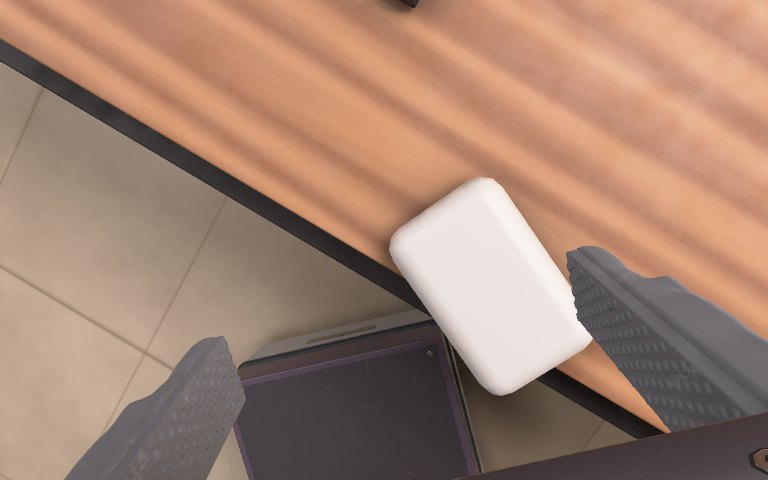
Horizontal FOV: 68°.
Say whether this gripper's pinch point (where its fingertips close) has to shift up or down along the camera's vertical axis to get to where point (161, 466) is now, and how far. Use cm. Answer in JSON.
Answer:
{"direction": "down", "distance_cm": 2.4}

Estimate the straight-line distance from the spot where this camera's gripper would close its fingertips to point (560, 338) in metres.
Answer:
0.227

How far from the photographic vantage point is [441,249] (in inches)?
14.85

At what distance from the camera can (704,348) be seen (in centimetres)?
10.4

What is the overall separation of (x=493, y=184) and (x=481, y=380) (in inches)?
5.30

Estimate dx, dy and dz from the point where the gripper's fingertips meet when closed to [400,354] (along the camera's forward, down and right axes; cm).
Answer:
(76.1, 16.1, 2.2)

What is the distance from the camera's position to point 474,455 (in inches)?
40.43

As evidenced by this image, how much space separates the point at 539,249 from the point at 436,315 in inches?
3.22

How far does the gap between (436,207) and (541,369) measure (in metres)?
0.130

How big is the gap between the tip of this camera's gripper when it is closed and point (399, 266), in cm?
20.6

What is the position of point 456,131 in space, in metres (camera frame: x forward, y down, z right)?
(0.399, -0.076, 0.051)

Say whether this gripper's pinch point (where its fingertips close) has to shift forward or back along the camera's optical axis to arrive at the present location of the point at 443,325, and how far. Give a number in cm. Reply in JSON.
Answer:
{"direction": "forward", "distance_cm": 20.7}

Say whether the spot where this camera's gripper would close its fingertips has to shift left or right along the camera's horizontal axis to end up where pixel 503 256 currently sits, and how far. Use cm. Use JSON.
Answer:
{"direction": "right", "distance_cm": 7.3}

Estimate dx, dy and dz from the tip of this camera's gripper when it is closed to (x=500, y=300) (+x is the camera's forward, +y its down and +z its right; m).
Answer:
(0.195, 0.012, 0.072)

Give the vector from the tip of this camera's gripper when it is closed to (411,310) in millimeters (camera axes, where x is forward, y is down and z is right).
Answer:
(959, 113, 50)

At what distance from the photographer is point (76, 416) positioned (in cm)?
129.1

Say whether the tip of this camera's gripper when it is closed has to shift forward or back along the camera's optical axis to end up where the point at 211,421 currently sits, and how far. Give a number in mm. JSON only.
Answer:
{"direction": "back", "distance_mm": 23}

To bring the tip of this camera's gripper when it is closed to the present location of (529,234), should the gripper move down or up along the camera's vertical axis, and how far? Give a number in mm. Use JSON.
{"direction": "up", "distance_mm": 32}

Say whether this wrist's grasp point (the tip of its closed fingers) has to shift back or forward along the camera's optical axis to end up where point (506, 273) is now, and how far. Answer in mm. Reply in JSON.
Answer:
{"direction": "forward", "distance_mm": 192}

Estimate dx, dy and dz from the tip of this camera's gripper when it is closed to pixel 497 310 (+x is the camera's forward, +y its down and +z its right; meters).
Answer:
(0.196, 0.019, 0.070)
